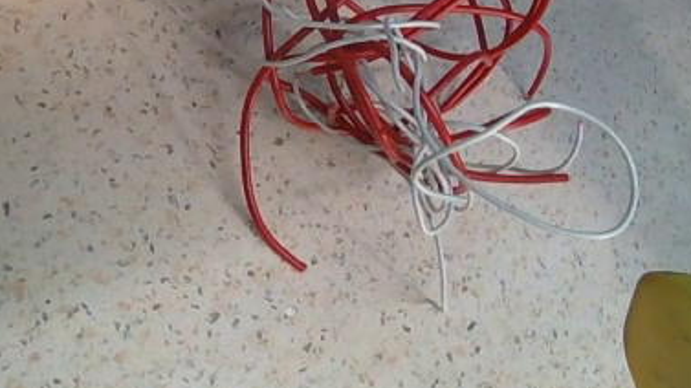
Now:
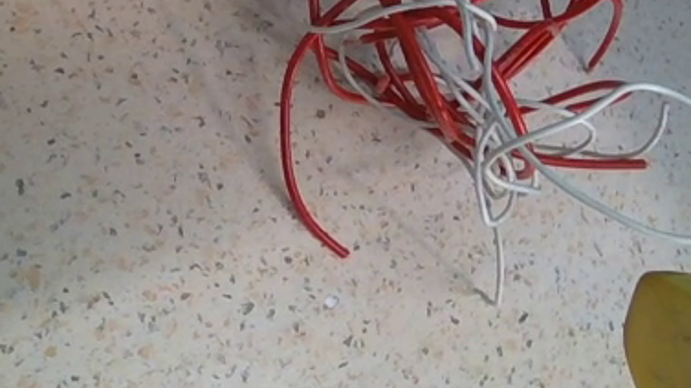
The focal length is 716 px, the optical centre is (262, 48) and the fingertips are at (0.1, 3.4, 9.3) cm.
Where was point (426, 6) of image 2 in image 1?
[363, 40]
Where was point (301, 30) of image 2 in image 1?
[258, 65]
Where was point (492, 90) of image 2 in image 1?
[422, 113]
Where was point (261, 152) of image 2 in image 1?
[225, 177]
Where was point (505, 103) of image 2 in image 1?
[434, 124]
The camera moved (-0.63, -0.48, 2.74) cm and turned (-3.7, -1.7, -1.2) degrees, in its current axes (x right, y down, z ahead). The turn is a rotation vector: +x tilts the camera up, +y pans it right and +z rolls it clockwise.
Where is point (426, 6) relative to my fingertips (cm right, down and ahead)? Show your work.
Same point in image 1: (363, 40)
Lens distortion: small
With the camera's turn undone = (363, 40) rotated by (3.7, 1.7, 1.2) degrees = (386, -4)
Shift in x = 386 - 426 = -40 px
Pixels from centre = 386 - 262 = 124 px
Depth = (focal length * move right - pixels from centre * move ahead) / shift = (716 * (-0.63) - 124 * 2.74) / (-40) = (-451.08 - 339.76) / (-40) = -790.84 / (-40) = 19.8 cm
Right of the camera = (x - centre x) * depth / focal length = (426 - 262) * 19.8 / 716 = 4.5 cm
Down from the camera = (y - centre y) * depth / focal length = (6 - 48) * 19.8 / 716 = -1.2 cm
From the fingertips = (right, down, depth) - fingertips = (4.5, -1.2, 19.8) - (0.1, 3.4, 9.3) = (4.4, -4.6, 10.5) cm
Between the fingers? no
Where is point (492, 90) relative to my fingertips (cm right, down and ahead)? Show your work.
Same point in image 1: (422, 113)
Lens distortion: small
With the camera's turn undone = (422, 113) rotated by (3.7, 1.7, 1.2) degrees = (443, 70)
Shift in x = 443 - 492 = -49 px
Pixels from centre = 443 - 262 = 181 px
Depth = (focal length * move right - pixels from centre * move ahead) / shift = (716 * (-0.63) - 181 * 2.74) / (-49) = (-451.08 - 495.94) / (-49) = -947.02 / (-49) = 19.3 cm
Right of the camera = (x - centre x) * depth / focal length = (492 - 262) * 19.3 / 716 = 6.2 cm
Down from the camera = (y - centre y) * depth / focal length = (90 - 48) * 19.3 / 716 = 1.1 cm
From the fingertips = (right, down, depth) - fingertips = (6.2, 1.1, 19.3) - (0.1, 3.4, 9.3) = (6.1, -2.3, 10.0) cm
Between the fingers? no
